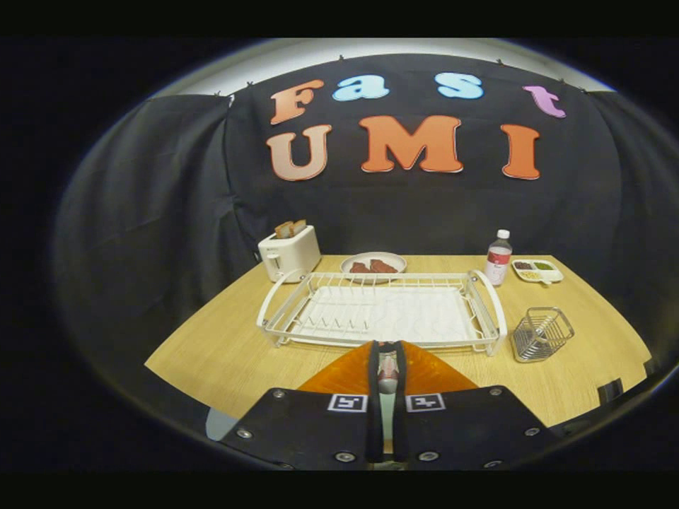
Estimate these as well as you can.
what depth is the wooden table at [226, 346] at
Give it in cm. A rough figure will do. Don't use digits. forty-two centimetres
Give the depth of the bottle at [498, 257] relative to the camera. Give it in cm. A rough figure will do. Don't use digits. forty-six centimetres
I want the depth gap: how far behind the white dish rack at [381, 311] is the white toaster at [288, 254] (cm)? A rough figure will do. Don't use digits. thirteen centimetres
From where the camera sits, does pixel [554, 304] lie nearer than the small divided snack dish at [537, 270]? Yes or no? yes
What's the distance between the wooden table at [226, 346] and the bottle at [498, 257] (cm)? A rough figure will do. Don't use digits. sixty-seven centimetres
